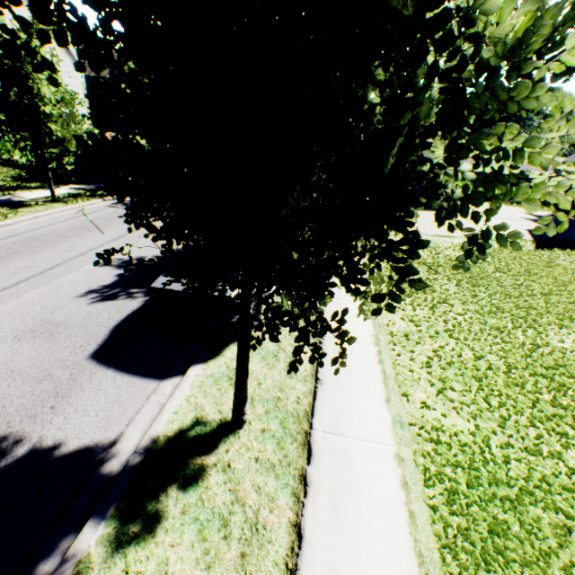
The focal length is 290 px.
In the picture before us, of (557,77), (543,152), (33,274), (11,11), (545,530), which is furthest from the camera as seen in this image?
(33,274)

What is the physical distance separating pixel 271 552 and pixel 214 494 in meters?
0.82

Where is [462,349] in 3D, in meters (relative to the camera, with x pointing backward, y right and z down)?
(-6.24, 3.79, 1.34)

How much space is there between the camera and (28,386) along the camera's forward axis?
168 inches

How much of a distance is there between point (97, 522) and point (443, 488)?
3.95 meters

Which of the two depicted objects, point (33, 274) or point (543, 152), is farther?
point (33, 274)

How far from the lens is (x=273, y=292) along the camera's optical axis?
3357 mm

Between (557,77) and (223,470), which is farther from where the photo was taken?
(223,470)

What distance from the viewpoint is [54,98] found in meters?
10.9

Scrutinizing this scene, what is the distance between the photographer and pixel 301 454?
372 centimetres

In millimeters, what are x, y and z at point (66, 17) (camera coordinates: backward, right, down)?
(-1155, -890, -1085)

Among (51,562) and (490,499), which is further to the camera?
(490,499)

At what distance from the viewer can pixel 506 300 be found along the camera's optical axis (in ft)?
27.0

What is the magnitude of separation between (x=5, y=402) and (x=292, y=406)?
13.2 ft

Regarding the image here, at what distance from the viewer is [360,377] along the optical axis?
509 cm

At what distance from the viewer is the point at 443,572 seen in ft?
9.29

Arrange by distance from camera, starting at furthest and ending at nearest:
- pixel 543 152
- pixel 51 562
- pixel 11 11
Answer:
pixel 51 562, pixel 11 11, pixel 543 152

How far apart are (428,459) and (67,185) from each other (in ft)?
63.9

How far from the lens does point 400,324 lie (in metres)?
6.87

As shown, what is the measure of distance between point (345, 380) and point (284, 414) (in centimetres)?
132

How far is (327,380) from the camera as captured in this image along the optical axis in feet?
16.2

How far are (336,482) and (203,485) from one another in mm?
1561

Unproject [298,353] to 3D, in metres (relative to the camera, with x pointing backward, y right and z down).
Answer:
(-1.45, 0.06, 0.33)
